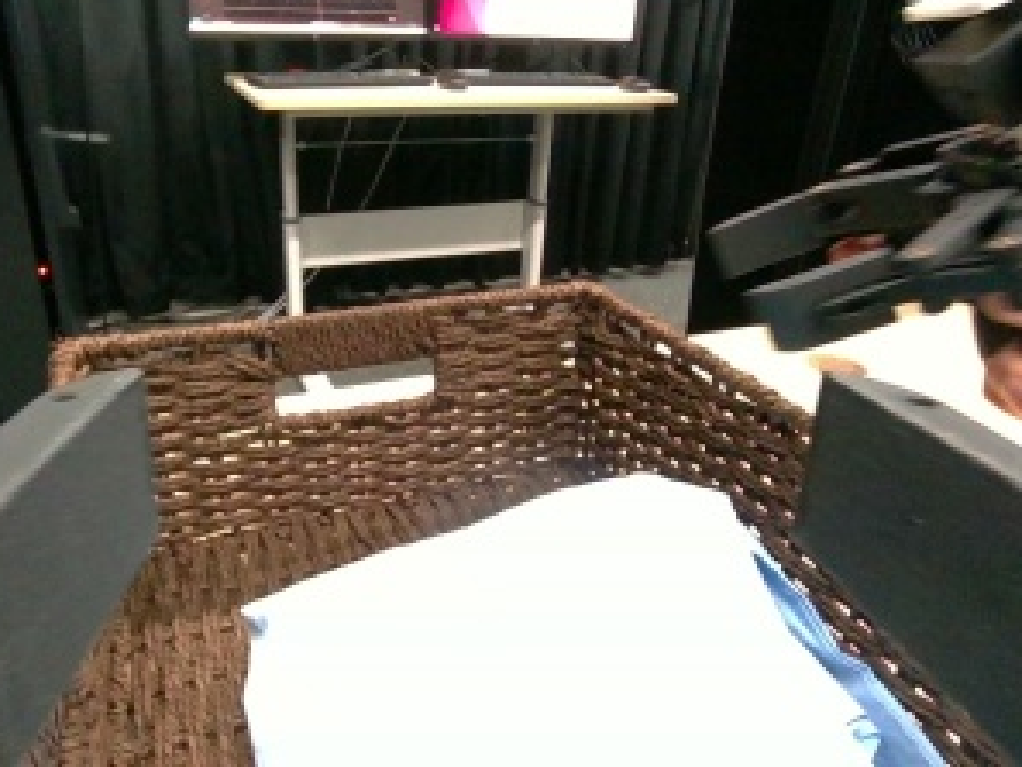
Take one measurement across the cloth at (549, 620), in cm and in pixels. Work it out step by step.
True size ≈ 20.8 cm
Edges: (252, 620), (820, 620)
Apparent size = 820 - 252 = 568 px
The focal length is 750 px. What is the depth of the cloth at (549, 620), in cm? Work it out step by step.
Depth = focal length * true size / apparent size = 750 * 20.8 / 568 = 27.5 cm
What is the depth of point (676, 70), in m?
2.626
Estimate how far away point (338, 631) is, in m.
0.273
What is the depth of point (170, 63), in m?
2.069
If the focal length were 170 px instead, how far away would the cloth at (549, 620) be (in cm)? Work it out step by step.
Depth = focal length * true size / apparent size = 170 * 20.8 / 568 = 6.2 cm
